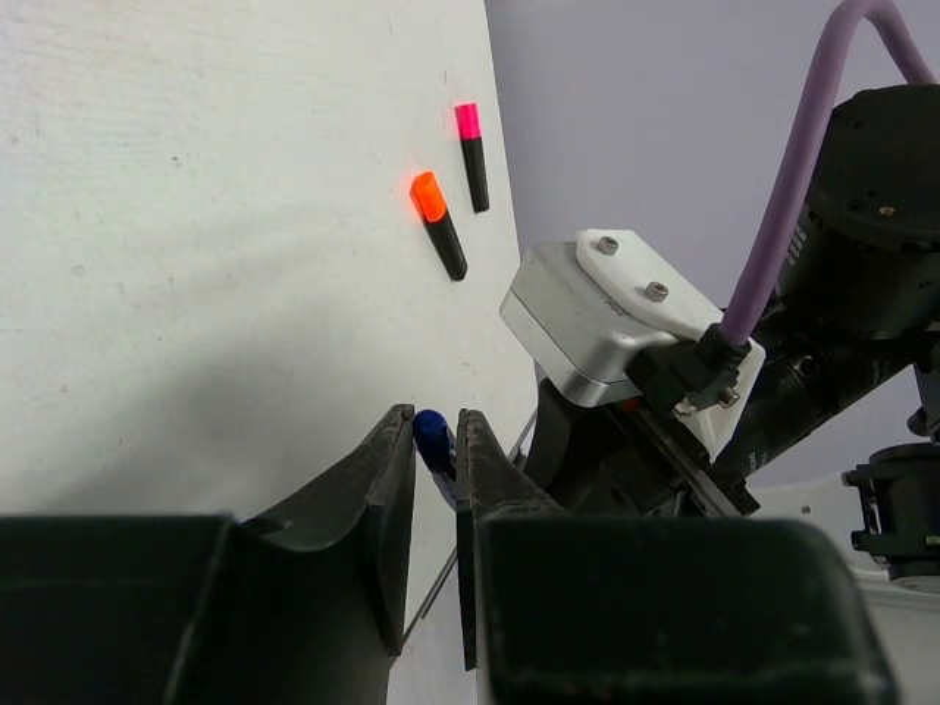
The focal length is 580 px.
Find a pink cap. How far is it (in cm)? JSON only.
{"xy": [467, 121], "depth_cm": 56.7}
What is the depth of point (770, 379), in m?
0.208
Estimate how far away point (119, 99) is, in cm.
22.8
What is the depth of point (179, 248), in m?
0.253
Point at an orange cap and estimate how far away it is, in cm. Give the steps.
Position in the image: (428, 194)
Edges: (418, 176), (437, 221)
Size in pixels = √((437 - 418)² + (221 - 176)²) = 49 px
True size ≈ 3.9 cm
Depth = focal length × true size / size in pixels = 580 × 3.9 / 49 = 46.2 cm
